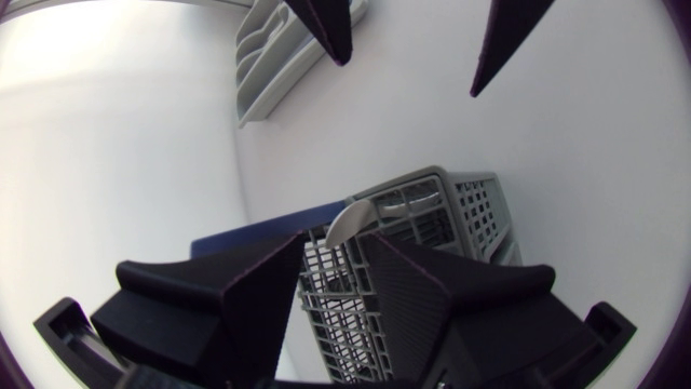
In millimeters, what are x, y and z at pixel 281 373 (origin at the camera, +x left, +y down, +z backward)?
(137, 498, -461)

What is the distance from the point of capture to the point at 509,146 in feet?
0.543

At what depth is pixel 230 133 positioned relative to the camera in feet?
2.236

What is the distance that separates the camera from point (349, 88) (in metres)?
0.306

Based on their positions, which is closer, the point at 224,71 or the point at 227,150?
the point at 227,150

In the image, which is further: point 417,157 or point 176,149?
point 176,149

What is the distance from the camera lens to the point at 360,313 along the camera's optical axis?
0.135 metres

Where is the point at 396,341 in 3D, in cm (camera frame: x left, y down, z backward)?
(-2.2, 5.9, -7.1)

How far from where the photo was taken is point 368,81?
28.1 cm

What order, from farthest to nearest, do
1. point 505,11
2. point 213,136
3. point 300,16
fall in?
1. point 213,136
2. point 300,16
3. point 505,11

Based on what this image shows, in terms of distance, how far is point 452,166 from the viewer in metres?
0.208

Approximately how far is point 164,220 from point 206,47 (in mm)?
662

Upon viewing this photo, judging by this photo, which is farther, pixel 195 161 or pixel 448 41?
pixel 195 161

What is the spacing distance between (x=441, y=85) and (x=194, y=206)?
57.9cm

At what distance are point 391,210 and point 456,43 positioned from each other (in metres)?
0.186

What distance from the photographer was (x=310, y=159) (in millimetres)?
377

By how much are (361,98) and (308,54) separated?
0.356 ft

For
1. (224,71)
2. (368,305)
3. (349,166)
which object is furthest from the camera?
(224,71)

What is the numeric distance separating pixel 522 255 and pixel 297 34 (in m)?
0.430

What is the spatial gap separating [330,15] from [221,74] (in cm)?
81.4

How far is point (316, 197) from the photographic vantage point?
0.367 metres

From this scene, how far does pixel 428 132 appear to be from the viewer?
0.742 ft

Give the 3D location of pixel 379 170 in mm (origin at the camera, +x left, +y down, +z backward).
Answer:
(-50, -7, -275)
